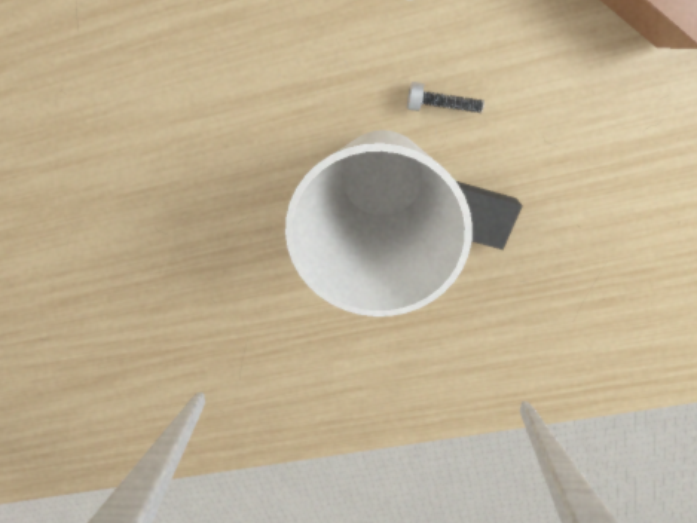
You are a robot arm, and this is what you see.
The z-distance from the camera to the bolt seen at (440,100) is two hundred fifty-two millimetres.
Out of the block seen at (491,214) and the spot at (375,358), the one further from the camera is the spot at (375,358).
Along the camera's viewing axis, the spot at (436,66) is two hundred fifty-four millimetres out.
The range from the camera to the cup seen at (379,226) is two hundred seventy-nine millimetres.
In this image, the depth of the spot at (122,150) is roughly two hundred ninety-two millimetres.
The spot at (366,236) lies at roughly two hundred sixty-six millimetres from the camera.
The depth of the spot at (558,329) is three hundred twenty-one millimetres.
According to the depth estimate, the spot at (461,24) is two hundred forty-four millimetres from the camera.
